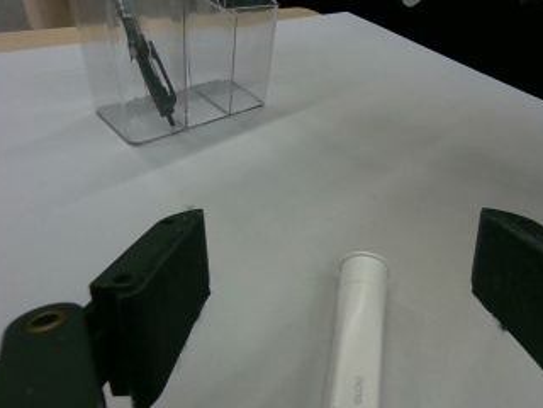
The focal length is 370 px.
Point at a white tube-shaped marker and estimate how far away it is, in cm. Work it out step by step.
Position in the image: (358, 335)
Opposite edges: (335, 328), (383, 332)
Apparent size = sqrt((383 - 335)^2 + (332 - 328)^2) = 48 px
Physical size ≈ 2.1 cm
Depth = focal length * physical size / apparent size = 370 * 2.1 / 48 = 16.2 cm
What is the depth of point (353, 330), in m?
0.157
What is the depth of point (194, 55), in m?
0.245
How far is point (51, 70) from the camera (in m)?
0.308
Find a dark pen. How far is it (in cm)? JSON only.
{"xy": [150, 72], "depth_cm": 22.9}
